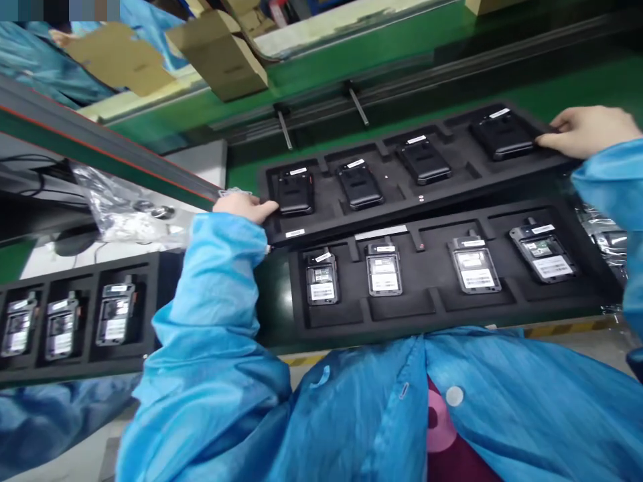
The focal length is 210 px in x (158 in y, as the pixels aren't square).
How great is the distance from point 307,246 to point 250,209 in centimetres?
12.9

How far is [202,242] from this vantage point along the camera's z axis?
30.5 centimetres

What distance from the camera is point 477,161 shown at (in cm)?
27.5

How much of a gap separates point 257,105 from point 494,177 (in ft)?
3.143

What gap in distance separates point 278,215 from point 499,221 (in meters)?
0.376

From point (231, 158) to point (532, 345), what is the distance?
1030 millimetres

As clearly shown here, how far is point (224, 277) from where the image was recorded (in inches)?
11.76

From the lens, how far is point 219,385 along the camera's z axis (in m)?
0.212

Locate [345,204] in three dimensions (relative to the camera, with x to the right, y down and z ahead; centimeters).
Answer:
(4.3, -8.3, 35.8)

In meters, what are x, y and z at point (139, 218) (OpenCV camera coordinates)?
(-0.447, -0.074, 0.653)

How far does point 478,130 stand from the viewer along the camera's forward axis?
0.987ft

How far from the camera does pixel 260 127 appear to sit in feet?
2.435

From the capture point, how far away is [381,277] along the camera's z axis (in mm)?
349

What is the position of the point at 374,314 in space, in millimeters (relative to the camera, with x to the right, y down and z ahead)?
(88, 161, 335)

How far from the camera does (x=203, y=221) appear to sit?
1.018 ft

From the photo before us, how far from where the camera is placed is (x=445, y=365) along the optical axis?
20.0 centimetres

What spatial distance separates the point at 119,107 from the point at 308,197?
4.832 ft
